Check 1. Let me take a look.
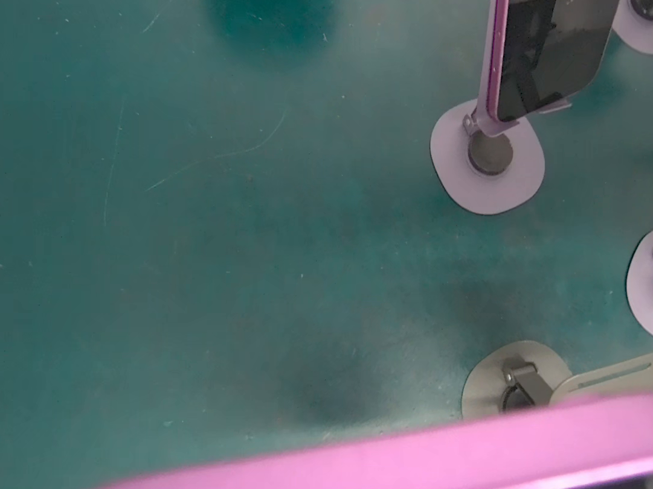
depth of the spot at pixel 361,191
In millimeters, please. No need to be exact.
About 289 millimeters.
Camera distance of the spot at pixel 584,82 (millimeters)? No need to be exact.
About 226 millimeters.
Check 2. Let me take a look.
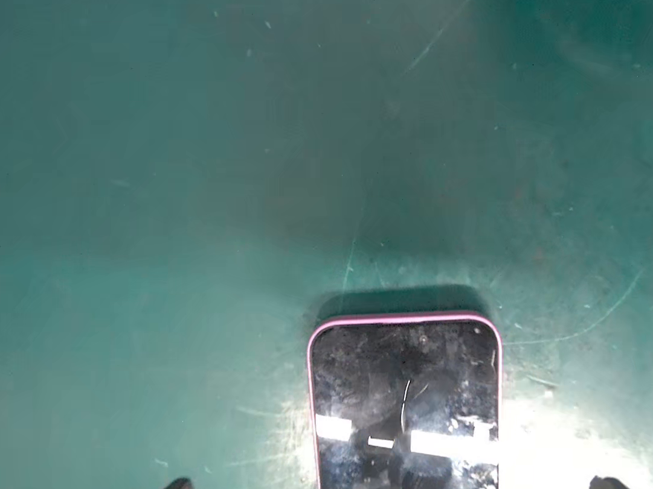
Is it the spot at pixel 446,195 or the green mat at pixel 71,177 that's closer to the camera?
The spot at pixel 446,195.
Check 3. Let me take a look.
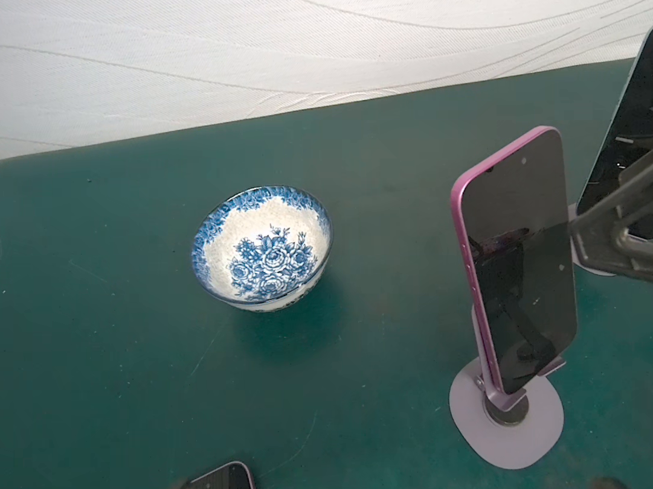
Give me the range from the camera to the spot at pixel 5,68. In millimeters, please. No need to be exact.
About 513 millimeters.
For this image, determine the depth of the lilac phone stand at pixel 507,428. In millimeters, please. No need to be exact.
About 282 millimeters.
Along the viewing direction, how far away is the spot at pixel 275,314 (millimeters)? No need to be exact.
About 379 millimeters.
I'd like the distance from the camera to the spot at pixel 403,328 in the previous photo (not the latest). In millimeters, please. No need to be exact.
About 146 millimeters.
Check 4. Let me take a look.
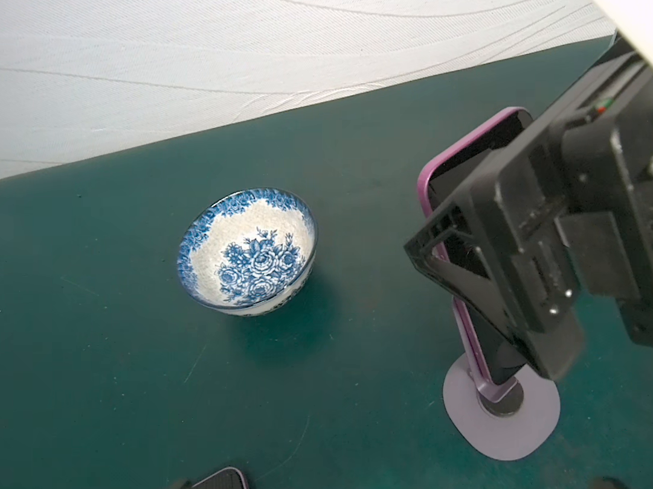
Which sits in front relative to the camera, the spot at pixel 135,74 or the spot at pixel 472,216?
The spot at pixel 472,216.
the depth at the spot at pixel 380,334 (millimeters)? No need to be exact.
About 344 millimeters.
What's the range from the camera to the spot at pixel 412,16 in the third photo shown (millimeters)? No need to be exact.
About 496 millimeters.
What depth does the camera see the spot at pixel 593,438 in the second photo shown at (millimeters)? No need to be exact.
About 145 millimeters.
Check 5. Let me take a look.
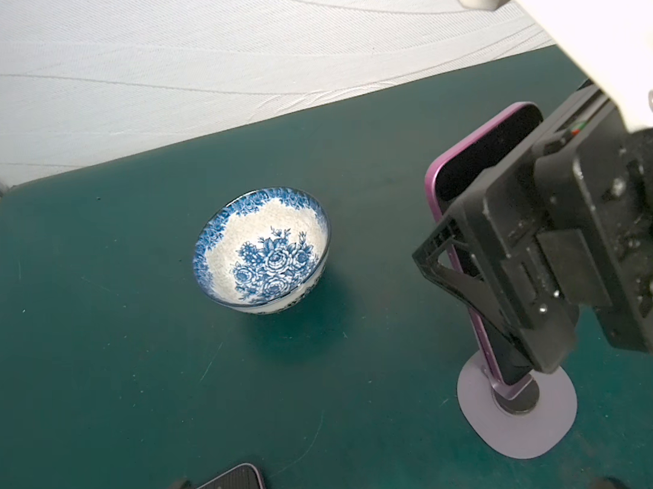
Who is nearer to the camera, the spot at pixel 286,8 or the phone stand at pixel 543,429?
The phone stand at pixel 543,429.
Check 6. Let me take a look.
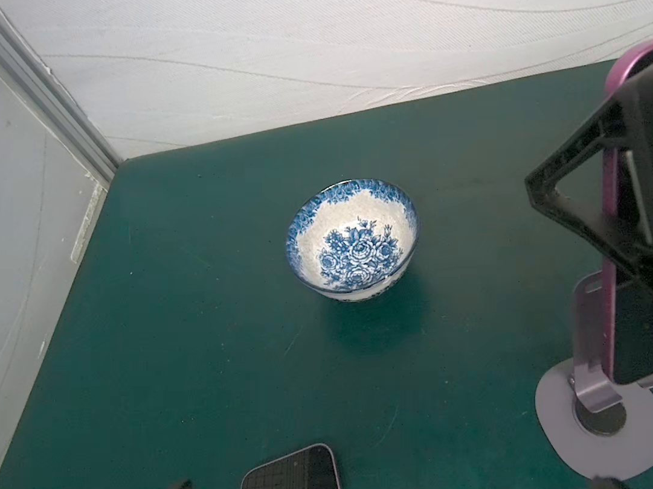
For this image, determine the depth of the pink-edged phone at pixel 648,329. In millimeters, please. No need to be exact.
About 160 millimeters.
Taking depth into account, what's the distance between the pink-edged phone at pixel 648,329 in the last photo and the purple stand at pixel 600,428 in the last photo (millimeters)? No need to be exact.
About 131 millimeters.
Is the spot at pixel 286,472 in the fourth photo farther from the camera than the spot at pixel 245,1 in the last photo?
No.
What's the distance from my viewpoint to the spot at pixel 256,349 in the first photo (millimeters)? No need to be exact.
About 268 millimeters.
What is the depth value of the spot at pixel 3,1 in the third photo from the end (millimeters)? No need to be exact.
About 458 millimeters.
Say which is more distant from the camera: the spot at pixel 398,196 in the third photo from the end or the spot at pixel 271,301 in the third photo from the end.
The spot at pixel 398,196 in the third photo from the end.
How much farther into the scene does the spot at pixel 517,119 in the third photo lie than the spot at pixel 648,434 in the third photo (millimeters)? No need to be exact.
About 229 millimeters.
